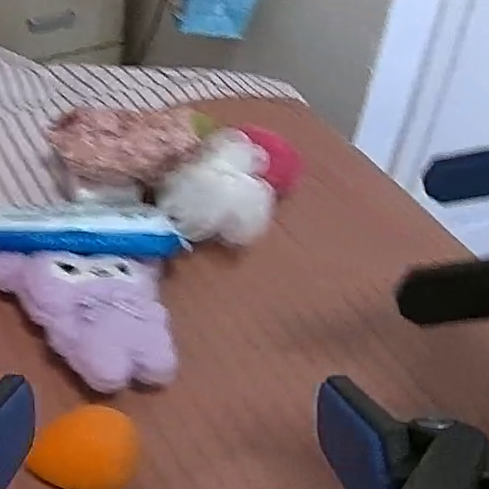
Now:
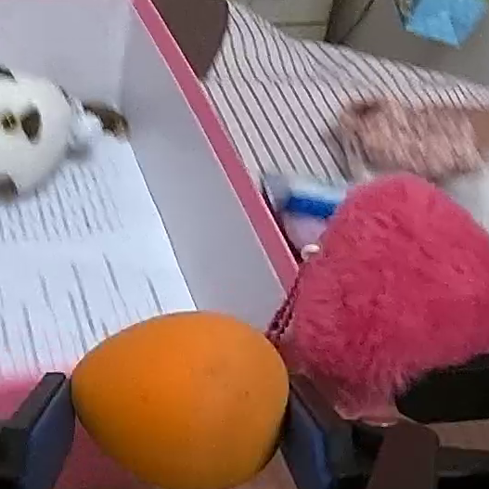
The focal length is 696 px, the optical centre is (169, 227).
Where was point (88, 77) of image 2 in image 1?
out of view
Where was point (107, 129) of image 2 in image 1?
out of view
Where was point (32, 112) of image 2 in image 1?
out of view
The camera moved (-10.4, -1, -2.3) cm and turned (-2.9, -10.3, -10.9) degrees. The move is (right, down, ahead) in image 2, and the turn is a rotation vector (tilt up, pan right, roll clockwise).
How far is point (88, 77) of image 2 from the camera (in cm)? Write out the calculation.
Match in image 1: out of view, so can't triangulate
Estimated depth ≈ 46.7 cm
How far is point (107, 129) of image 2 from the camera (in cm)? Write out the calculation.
Match in image 1: out of view, so can't triangulate
Estimated depth ≈ 47.9 cm
